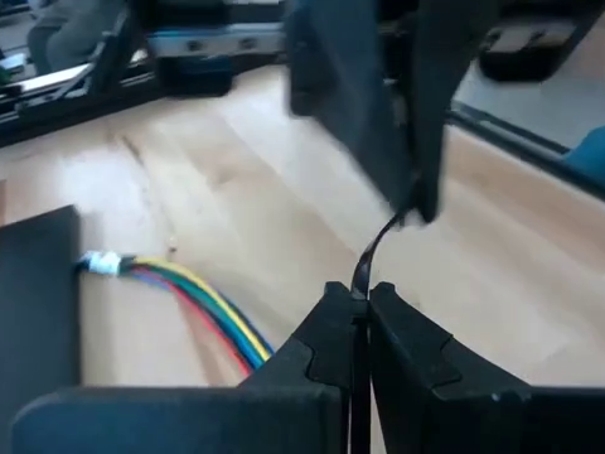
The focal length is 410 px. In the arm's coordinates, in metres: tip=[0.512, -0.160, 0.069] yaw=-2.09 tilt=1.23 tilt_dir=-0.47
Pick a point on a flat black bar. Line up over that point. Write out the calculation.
Flat black bar: at (24, 314)
Spot straight below the gripper: (372, 428)
Offset right in the picture ≈ -0.170 m
Offset up in the picture ≈ 0.057 m
Picture right, in the arm's axes = (cos(yaw), sin(yaw)) = (cos(-2.09), sin(-2.09)) = (-0.496, -0.868)
Picture up, in the arm's axes = (-sin(yaw), cos(yaw)) = (0.868, -0.496)
Move = offset right * picture right + offset up * picture up = -0.170 * (-0.496, -0.868) + 0.057 * (0.868, -0.496) = (0.134, 0.119) m
Target = tip + move = (0.512, -0.160) + (0.134, 0.119) = (0.646, -0.041) m
Length of the move = sqrt(0.134^2 + 0.119^2) = 0.179 m
Lined up before the move (within 0.02 m)? 0.179 >= 0.02, so no
